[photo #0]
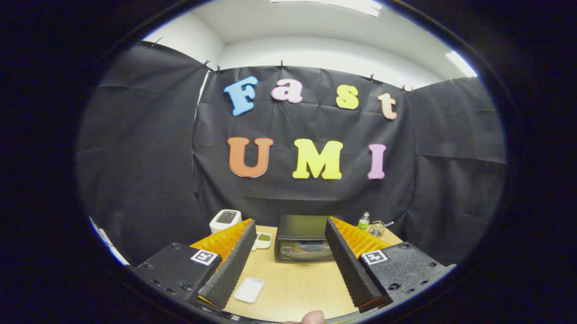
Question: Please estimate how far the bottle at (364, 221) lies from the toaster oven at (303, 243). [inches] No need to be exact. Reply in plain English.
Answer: They're about 16 inches apart.

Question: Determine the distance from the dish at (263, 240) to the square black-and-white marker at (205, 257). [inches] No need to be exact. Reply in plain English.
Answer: Around 30 inches.

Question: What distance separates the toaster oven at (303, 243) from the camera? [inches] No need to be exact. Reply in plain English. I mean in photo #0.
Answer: Looks like 19 inches.

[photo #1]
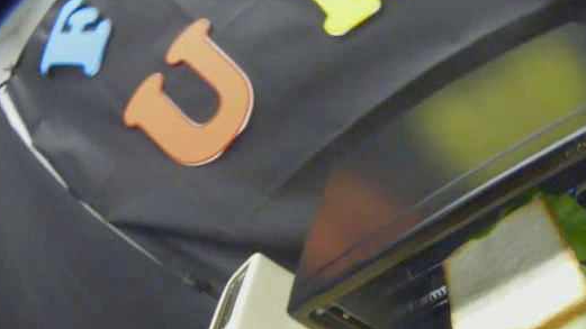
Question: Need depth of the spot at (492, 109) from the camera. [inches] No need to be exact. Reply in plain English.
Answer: Somewhere near 9 inches.

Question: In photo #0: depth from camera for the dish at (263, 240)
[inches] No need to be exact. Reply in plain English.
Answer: Depth: 27 inches.

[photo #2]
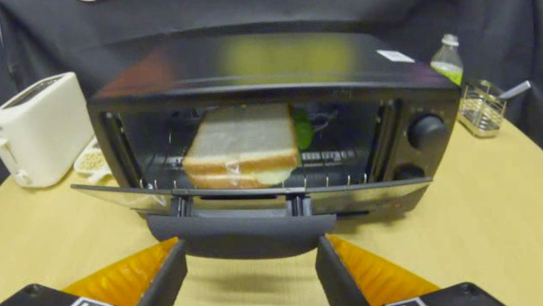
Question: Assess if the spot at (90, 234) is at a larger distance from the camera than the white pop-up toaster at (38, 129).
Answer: No

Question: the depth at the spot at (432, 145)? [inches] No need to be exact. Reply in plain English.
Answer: I'd say 8 inches.

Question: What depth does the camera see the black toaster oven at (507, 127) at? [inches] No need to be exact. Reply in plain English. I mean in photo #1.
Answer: Depth: 8 inches.

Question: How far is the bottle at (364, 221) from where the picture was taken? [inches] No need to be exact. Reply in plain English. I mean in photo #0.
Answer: Looks like 27 inches.

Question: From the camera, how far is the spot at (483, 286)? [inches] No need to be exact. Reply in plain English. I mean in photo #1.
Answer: Somewhere near 8 inches.

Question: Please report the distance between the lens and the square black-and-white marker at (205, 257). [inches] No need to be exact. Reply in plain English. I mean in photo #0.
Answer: The square black-and-white marker at (205, 257) sits about 2 inches away.

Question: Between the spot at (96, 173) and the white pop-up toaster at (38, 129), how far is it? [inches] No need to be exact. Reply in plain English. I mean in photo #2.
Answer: Looks like 6 inches.

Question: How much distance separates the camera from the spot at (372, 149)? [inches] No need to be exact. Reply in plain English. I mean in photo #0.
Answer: Roughly 41 inches.

